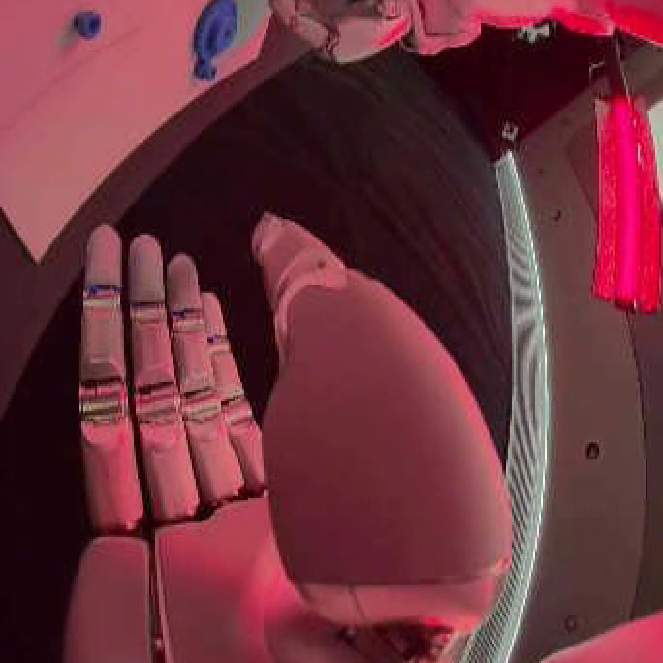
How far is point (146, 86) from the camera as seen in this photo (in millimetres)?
158

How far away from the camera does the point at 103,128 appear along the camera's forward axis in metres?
0.137

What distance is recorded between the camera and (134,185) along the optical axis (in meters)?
0.238

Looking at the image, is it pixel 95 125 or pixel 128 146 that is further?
pixel 128 146

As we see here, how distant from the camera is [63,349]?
18.2 centimetres

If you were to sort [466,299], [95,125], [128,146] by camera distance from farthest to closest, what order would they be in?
[466,299] > [128,146] > [95,125]

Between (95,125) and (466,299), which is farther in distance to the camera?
(466,299)

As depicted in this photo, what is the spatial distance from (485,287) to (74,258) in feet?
6.055

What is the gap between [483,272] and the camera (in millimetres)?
1556

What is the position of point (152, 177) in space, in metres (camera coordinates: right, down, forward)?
(-0.223, -0.163, 0.261)

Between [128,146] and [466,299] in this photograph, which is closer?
[128,146]

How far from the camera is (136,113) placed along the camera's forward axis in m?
0.167

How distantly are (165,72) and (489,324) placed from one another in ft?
5.731

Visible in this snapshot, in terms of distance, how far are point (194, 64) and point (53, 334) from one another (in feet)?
0.935

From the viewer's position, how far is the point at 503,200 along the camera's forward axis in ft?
7.645

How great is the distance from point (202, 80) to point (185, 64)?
5.0cm

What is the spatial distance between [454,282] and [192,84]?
124.1 centimetres

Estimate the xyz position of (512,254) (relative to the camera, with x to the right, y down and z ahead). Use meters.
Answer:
(1.692, -0.563, 2.104)

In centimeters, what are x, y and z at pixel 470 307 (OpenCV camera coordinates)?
(74.1, -10.5, 130.4)

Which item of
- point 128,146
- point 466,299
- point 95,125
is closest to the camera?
point 95,125

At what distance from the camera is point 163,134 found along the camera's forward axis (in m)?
0.258

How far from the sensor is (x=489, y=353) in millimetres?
1416

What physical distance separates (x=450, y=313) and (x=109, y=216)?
120.4 cm
